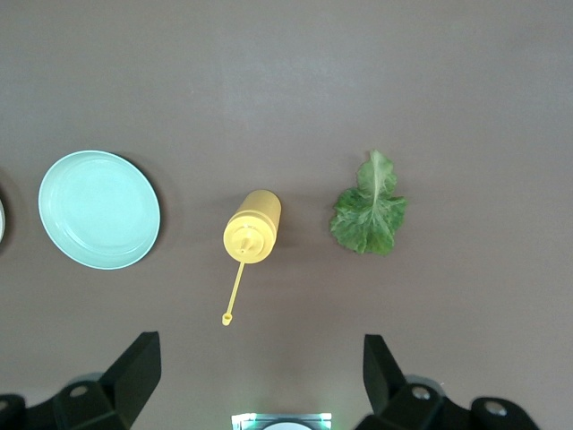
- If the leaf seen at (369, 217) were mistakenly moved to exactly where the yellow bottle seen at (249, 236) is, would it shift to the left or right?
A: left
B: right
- A
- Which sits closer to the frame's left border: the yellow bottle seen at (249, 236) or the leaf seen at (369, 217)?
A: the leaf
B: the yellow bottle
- B
